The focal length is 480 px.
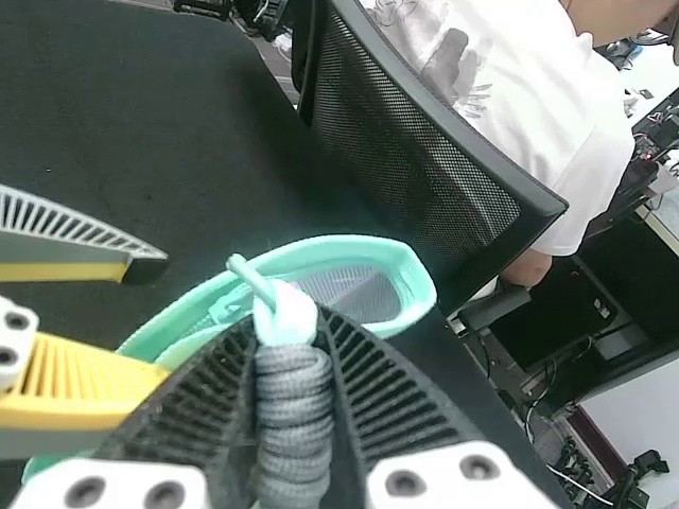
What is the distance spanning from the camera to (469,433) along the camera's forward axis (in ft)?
0.29

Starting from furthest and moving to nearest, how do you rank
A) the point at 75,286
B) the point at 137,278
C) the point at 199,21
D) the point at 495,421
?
the point at 199,21 > the point at 495,421 > the point at 75,286 > the point at 137,278

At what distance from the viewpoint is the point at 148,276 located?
18.7cm

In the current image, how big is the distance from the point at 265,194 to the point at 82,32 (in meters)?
0.28

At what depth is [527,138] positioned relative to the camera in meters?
0.63

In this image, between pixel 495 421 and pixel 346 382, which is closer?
pixel 346 382

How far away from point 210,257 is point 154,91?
23.0 cm

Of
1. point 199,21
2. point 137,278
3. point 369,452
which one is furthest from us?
point 199,21

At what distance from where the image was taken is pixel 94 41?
0.54 metres

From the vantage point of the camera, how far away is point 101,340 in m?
0.33

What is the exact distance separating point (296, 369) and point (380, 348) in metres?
0.02

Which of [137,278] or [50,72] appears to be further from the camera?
[50,72]

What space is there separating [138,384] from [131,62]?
512 mm

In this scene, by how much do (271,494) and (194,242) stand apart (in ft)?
1.14

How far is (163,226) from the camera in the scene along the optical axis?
16.69 inches

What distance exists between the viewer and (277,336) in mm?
116

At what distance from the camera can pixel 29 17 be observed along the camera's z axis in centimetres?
51.2

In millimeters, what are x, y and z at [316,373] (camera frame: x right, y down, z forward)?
(-4, 29, 110)

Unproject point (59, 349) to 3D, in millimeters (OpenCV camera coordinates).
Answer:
(-71, 27, 127)

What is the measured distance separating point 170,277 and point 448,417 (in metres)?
0.34

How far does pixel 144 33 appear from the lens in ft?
1.96

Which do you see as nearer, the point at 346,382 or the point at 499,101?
the point at 346,382

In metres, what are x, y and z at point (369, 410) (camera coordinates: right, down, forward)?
(0.007, 0.032, 0.094)
